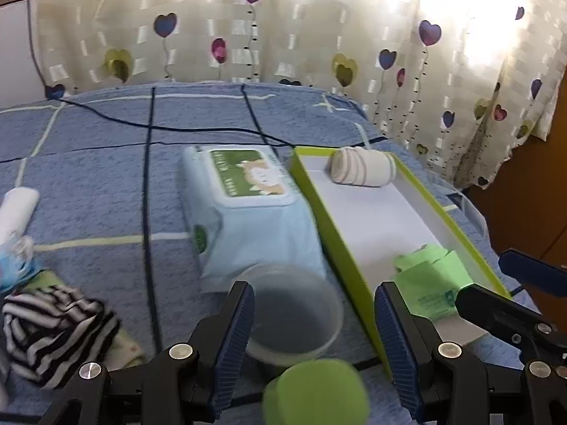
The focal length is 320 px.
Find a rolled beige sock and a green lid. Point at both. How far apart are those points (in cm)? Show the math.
Rolled beige sock: pixel (362, 168), depth: about 37.7 cm
Green lid: pixel (316, 404), depth: about 13.9 cm
Gap in the image plane: about 16.0 cm
Depth gap = 37.7 - 13.9 = 23.8 cm
Straight-line distance = sqrt(gap in the image plane^2 + depth gap^2) = sqrt(16.0^2 + 23.8^2) = 28.7 cm
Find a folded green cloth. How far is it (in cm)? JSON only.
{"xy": [426, 278], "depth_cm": 28.8}
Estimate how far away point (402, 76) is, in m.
0.70
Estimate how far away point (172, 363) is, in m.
0.07
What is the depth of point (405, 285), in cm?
28.9
